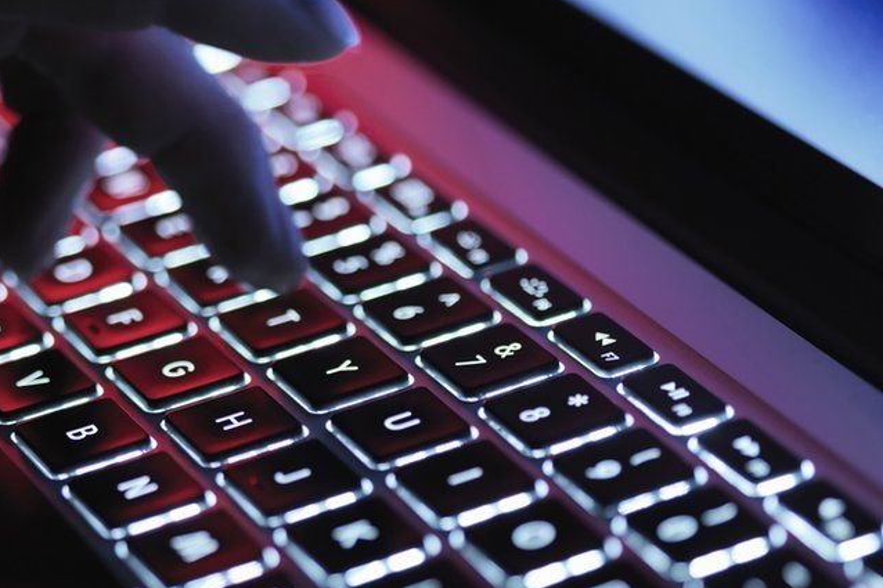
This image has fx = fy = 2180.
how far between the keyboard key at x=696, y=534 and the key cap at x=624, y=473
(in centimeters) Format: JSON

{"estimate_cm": 1.1}

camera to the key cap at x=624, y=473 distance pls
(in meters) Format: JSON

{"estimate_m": 0.236}

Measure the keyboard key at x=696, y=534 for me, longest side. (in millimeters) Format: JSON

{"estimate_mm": 18}

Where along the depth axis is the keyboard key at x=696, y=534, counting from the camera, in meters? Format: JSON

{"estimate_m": 0.228}

